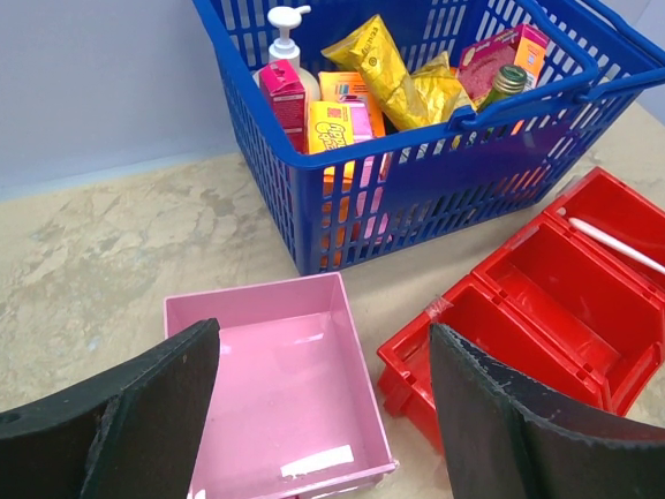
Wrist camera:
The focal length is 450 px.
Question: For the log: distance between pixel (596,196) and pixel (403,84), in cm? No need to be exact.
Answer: Approximately 26 cm

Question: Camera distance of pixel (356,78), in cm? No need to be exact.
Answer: Approximately 52 cm

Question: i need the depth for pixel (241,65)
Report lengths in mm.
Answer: Approximately 355 mm

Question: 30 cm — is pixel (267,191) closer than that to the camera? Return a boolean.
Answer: False

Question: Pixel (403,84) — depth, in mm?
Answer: Approximately 488 mm

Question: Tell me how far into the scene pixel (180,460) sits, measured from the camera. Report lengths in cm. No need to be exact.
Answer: Approximately 11 cm

